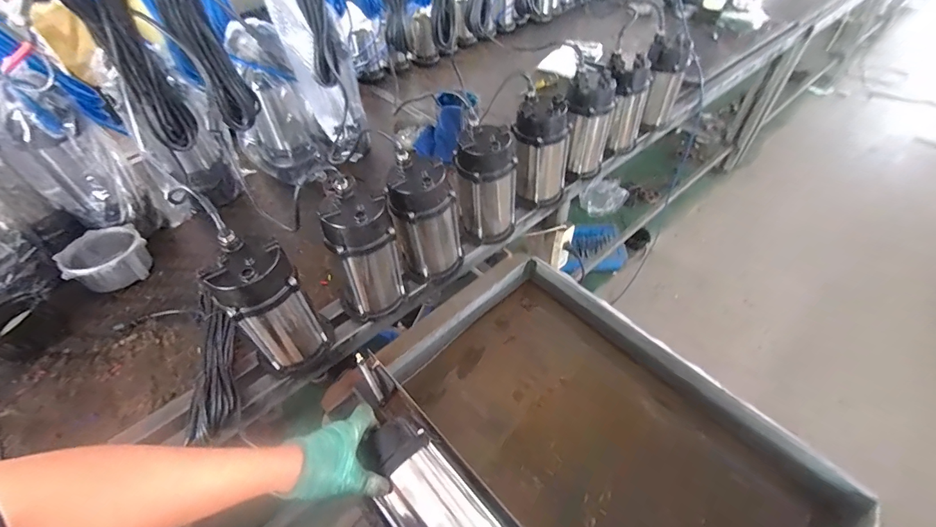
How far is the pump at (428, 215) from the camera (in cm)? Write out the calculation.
Edges: (400, 149), (442, 279)
True size ≈ 28.3 cm
Size in pixels = √((442 - 400)² + (279 - 149)²) = 137 px
Focal length ≈ 390 px
Distance = focal length · true size / size in pixels = 390 · 28.3 / 137 = 80.6 cm
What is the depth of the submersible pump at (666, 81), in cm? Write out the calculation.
Edges: (661, 33), (652, 129)
True size ≈ 30.2 cm
Size in pixels = √((661 - 652)² + (129 - 33)²) = 96 px
Distance = focal length · true size / size in pixels = 390 · 30.2 / 96 = 122.7 cm
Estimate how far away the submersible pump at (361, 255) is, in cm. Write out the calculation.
Edges: (334, 171), (381, 316)
True size ≈ 29.5 cm
Size in pixels = √((381 - 334)² + (316 - 171)²) = 152 px
Distance = focal length · true size / size in pixels = 390 · 29.5 / 152 = 75.7 cm
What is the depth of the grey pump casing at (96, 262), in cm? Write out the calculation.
Edges: (53, 258), (152, 259)
True size ≈ 23.0 cm
Size in pixels = √((152 - 53)² + (259 - 258)²) = 99 px
Distance = focal length · true size / size in pixels = 390 · 23.0 / 99 = 90.6 cm
